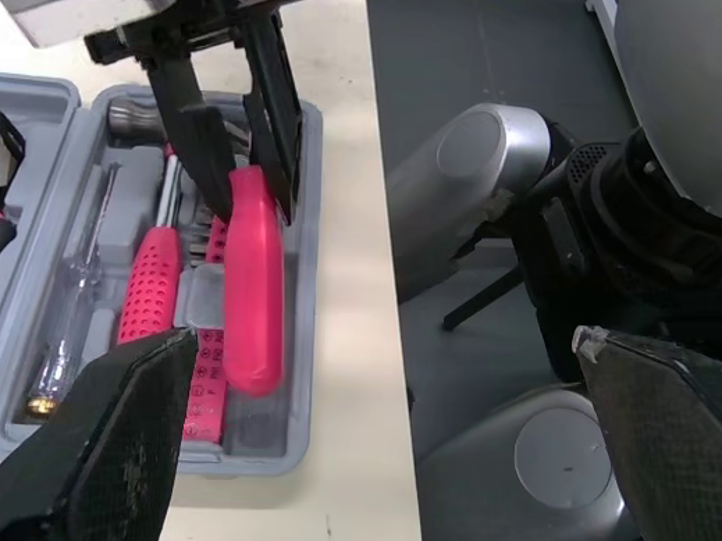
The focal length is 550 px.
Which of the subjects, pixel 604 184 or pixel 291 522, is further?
pixel 604 184

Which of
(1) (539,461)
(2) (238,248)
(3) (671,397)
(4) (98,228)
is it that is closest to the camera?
(3) (671,397)

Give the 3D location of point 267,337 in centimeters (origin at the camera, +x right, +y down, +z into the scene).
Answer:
(-3.2, 2.3, 18.5)

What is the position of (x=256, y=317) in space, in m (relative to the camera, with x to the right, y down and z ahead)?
(-0.036, 0.016, 0.186)

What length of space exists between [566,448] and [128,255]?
9.79 inches

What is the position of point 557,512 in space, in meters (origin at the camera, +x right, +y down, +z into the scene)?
(0.107, 0.132, 0.293)

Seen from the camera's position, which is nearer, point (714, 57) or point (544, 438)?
point (714, 57)

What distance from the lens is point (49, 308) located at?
8.50 inches

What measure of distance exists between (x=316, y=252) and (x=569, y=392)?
6.97 inches

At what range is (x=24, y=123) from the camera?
0.282 meters

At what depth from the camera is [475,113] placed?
0.414 m

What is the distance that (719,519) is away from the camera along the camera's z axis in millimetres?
65

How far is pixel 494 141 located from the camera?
39.6 centimetres

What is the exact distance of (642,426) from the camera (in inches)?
3.18

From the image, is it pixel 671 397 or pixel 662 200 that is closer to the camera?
pixel 671 397

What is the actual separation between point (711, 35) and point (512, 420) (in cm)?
22.3

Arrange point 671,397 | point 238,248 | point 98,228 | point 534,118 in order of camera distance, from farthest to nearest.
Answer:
point 534,118, point 98,228, point 238,248, point 671,397

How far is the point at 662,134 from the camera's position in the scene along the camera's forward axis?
24.5cm

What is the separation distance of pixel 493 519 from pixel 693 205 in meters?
0.204

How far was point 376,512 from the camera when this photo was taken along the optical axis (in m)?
0.209

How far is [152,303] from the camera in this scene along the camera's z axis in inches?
8.66

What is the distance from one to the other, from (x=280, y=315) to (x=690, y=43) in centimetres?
18.3

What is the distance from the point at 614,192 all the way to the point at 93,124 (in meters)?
0.278
